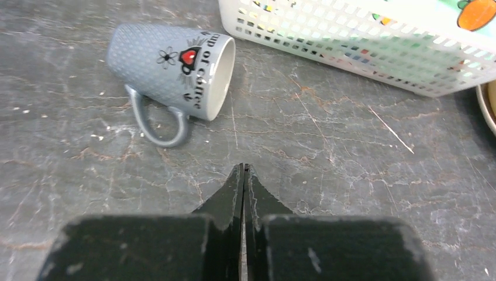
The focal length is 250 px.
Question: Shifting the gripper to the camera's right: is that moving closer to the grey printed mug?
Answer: No.

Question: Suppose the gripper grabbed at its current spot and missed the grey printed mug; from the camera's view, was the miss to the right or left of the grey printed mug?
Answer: Right.

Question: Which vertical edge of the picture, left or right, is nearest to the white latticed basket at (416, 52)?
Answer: Right.

